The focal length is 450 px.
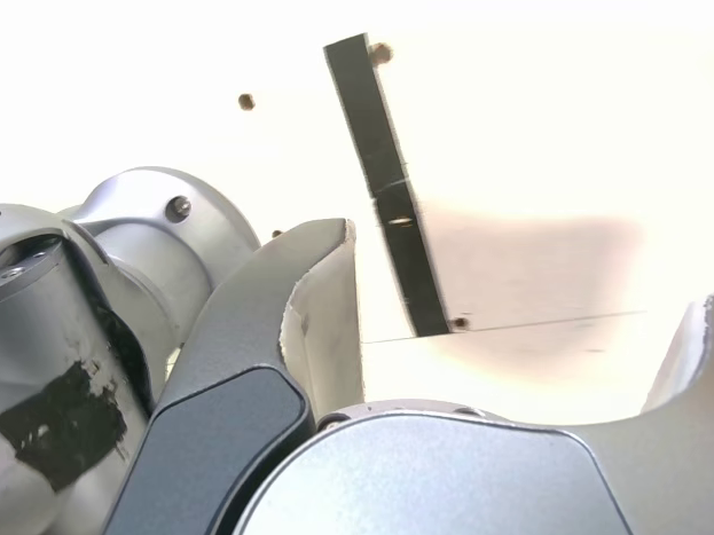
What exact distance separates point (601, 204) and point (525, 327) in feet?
0.231

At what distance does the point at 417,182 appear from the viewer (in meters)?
0.201

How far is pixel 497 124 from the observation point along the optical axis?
0.596 ft

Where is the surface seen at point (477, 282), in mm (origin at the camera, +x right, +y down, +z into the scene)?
(59, 7, 220)

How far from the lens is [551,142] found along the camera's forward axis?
181 millimetres

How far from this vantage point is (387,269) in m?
0.226

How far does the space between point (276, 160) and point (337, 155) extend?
0.097ft

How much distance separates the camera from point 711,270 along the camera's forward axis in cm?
19.4

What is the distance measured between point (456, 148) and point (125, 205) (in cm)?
15.8

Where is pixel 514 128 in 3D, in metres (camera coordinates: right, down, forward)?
(0.064, -0.056, 0.181)

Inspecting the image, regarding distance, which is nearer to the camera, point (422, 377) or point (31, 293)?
point (31, 293)

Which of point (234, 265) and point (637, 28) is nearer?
point (637, 28)

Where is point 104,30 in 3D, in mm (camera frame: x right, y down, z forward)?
(-112, -105, 194)

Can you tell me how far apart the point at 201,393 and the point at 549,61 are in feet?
0.550

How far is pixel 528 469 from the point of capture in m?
0.053

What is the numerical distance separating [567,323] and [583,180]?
0.242ft

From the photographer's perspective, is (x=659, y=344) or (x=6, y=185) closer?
(x=659, y=344)

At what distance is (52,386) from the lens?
0.137m

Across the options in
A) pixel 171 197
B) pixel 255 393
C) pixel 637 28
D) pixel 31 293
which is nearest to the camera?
pixel 255 393

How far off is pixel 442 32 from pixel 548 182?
0.245 ft

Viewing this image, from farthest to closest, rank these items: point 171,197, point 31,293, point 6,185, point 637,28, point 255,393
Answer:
point 6,185
point 171,197
point 637,28
point 31,293
point 255,393

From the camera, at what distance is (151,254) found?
199mm

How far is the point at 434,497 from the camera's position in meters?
0.051
